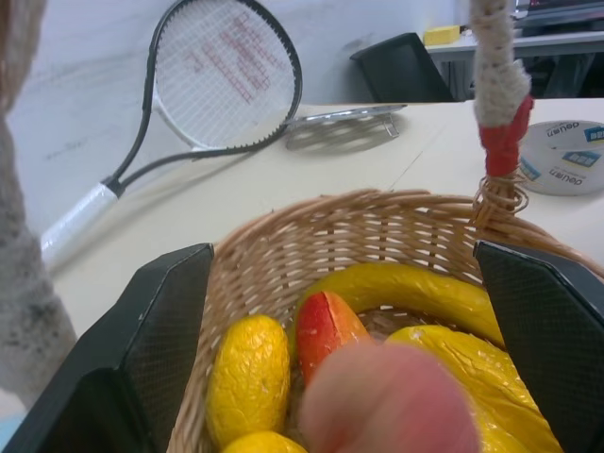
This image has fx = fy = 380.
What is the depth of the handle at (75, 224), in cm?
47.1
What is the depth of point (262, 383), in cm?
19.8
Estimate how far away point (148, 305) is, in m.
0.07
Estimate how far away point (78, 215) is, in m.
0.48
